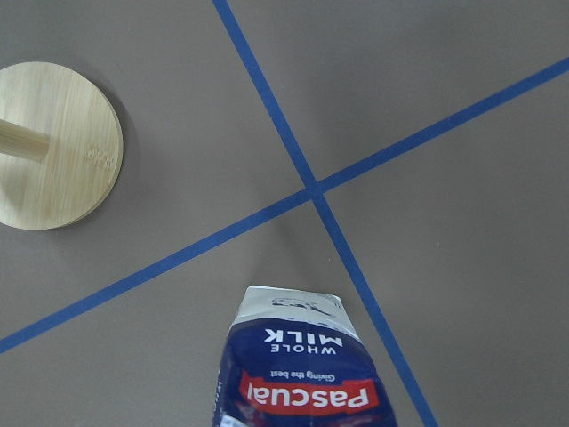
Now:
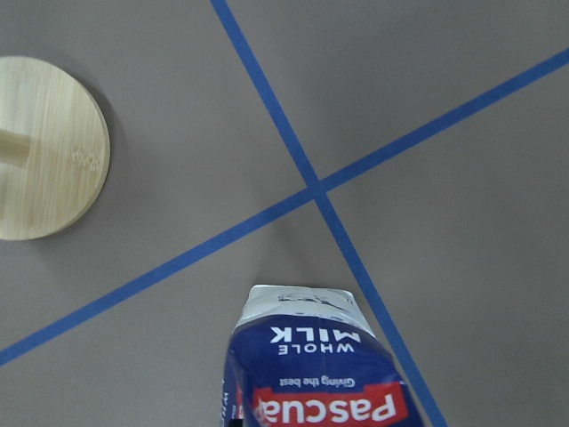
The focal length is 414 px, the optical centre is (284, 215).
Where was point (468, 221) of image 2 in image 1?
[456, 224]
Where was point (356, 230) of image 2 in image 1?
[351, 230]
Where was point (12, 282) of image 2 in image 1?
[29, 269]
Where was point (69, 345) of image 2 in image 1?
[80, 330]
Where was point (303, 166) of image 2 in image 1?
[302, 168]
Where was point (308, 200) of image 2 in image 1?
[306, 200]
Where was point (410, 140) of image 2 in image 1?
[403, 147]
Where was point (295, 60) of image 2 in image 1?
[297, 70]
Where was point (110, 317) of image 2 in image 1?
[118, 304]
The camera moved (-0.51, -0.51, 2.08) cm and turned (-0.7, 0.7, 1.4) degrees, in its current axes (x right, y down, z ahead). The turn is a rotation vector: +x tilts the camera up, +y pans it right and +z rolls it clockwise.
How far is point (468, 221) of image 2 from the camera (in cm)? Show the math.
Match in image 1: (456, 224)
Lens distortion: small
Corrected for the turn = (456, 224) rotated by (0.7, -0.7, -1.4) degrees = (450, 215)
Parallax in x = 450 - 468 = -18 px
Pixels from centre = 450 - 284 = 166 px
Depth = (focal length * move right - pixels from centre * move ahead) / parallax = (414 * (-0.51) - 166 * 2.08) / (-18) = (-211.14 - 345.28) / (-18) = -556.42 / (-18) = 30.9 cm
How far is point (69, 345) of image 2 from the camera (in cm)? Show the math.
Match in image 1: (80, 330)
Lens distortion: small
Corrected for the turn = (80, 330) rotated by (0.7, -0.7, -1.4) degrees = (77, 330)
Parallax in y = 330 - 345 = -15 px
Pixels from centre = 330 - 215 = 115 px
Depth = (focal length * move down - pixels from centre * move ahead) / parallax = (414 * (-0.51) - 115 * 2.08) / (-15) = (-211.14 - 239.2) / (-15) = -450.34 / (-15) = 30.0 cm
